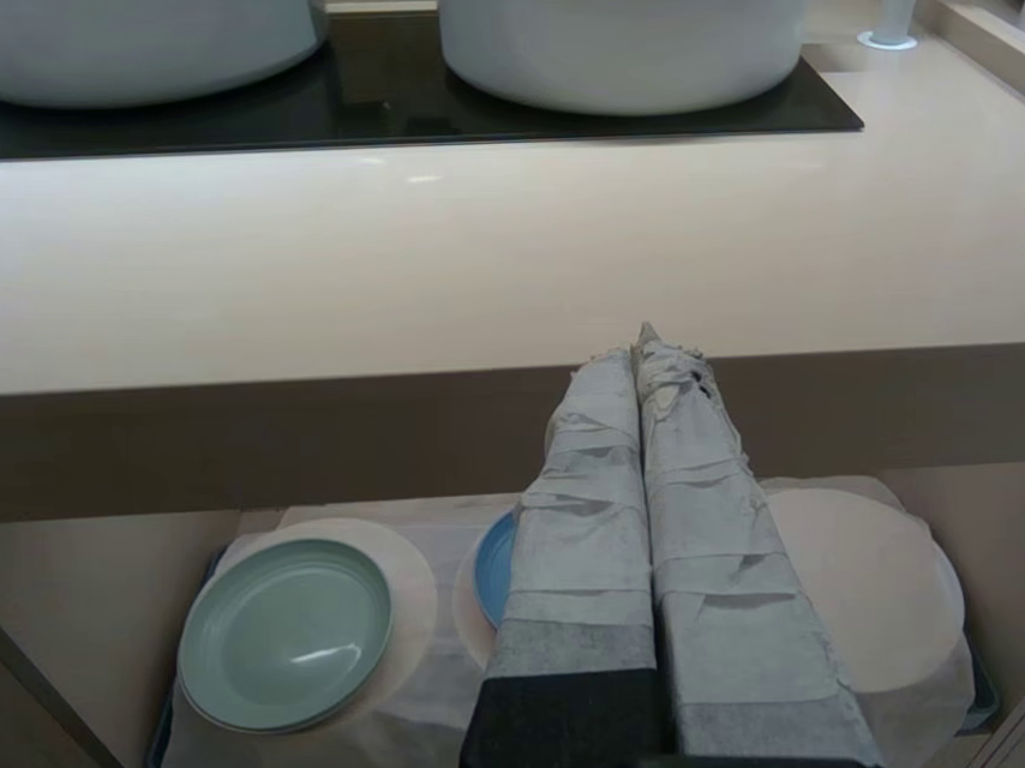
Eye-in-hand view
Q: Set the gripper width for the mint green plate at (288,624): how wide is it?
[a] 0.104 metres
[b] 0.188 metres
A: [b] 0.188 metres
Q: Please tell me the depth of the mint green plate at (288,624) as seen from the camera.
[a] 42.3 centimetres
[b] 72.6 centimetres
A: [b] 72.6 centimetres
